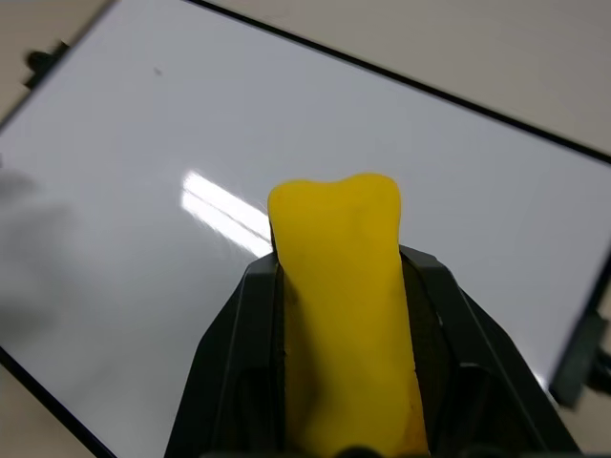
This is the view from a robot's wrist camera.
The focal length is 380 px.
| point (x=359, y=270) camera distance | 3.5 inches |
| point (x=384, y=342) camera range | 3.2 inches |
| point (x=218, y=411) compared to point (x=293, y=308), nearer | Point (x=218, y=411) |
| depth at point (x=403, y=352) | 3.2 inches |
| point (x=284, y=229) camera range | 3.7 inches |
